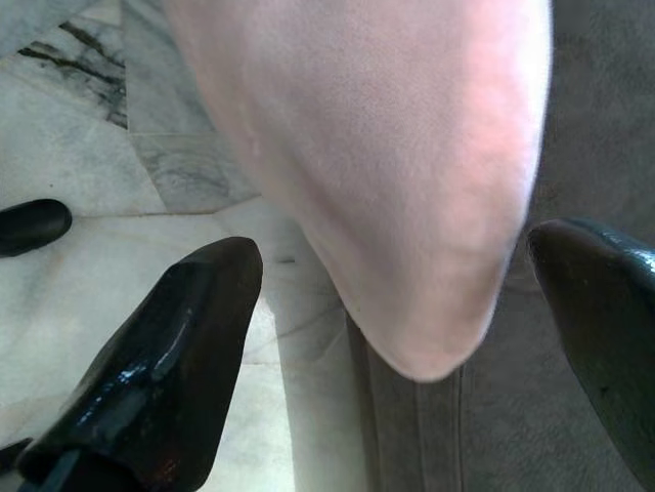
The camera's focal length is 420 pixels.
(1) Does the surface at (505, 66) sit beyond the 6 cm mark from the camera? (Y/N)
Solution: Y
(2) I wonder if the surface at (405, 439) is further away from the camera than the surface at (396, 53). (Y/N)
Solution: Y
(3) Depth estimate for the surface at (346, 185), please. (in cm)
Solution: The depth is 10.3 cm.
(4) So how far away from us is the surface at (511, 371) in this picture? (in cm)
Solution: The camera is 31.4 cm from the surface at (511, 371).
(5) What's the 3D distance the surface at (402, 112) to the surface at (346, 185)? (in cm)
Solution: Straight line: 2.4 cm.
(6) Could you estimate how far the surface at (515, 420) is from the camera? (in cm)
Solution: About 30.8 cm from the camera.
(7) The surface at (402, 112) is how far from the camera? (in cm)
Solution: Around 8.6 cm.
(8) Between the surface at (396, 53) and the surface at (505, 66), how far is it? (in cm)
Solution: 2.2 cm
